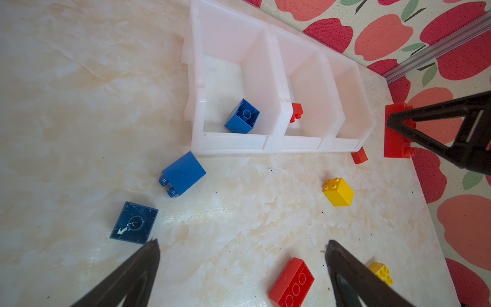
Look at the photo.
> In top-left-origin pixel coordinates, is the y of the blue lego near (243, 117) minus the y of the blue plastic brick near (133, 225) positive or negative?
Negative
> Would a leftward swipe starting at the blue lego near (243, 117), as seen by the camera, head toward the blue plastic brick near (133, 225)?
Yes
> To bring the blue lego near (243, 117) horizontally closer to the blue plastic brick near (133, 225), is moving it leftward in the image the wrong way?
No
